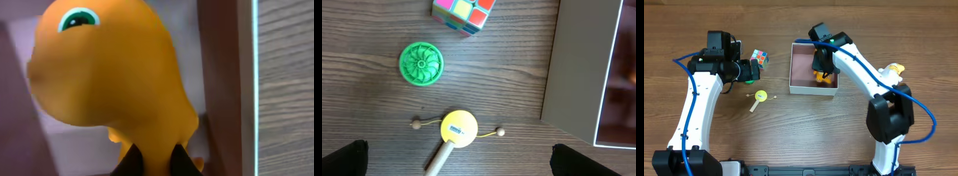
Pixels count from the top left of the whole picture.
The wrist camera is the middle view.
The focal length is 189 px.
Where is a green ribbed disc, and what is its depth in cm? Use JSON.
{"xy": [421, 64], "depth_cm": 21.6}
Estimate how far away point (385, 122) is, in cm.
23.9
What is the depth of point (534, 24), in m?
0.262
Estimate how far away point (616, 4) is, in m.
0.182
